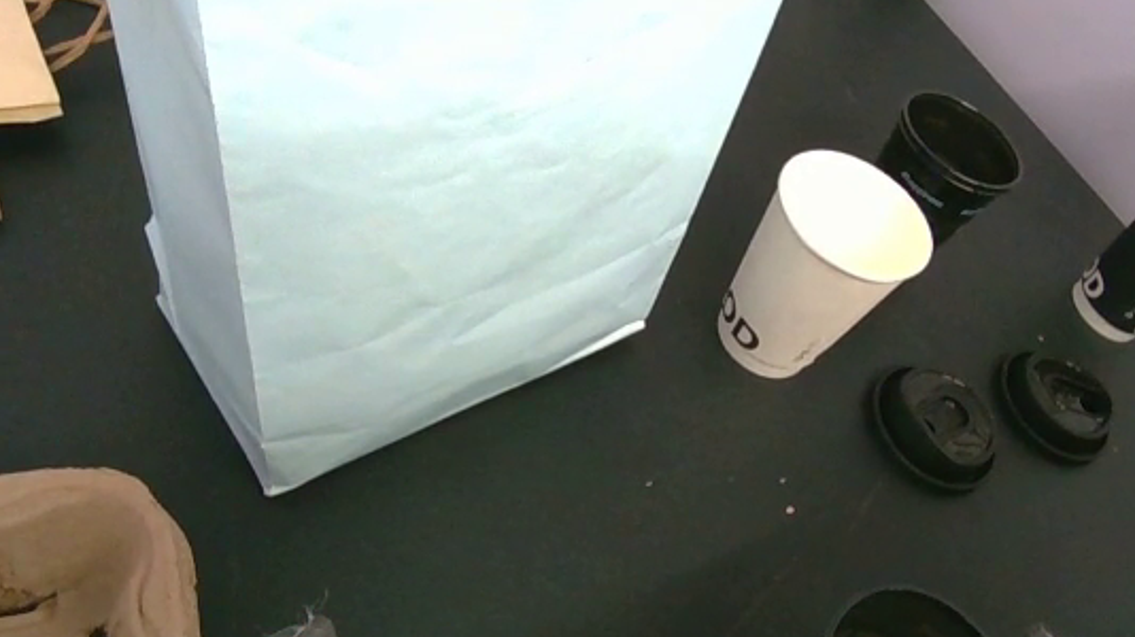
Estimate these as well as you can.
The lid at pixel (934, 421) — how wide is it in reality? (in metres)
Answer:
Roughly 0.082 m.
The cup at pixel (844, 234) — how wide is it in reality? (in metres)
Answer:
Roughly 0.076 m.
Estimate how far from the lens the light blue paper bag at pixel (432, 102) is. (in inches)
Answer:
Looks like 8.8 in.
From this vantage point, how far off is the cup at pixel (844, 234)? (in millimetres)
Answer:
About 465 mm.
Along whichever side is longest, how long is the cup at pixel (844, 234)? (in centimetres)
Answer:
It's 12.7 cm long.
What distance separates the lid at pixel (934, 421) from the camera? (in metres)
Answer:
I'd say 0.494 m.
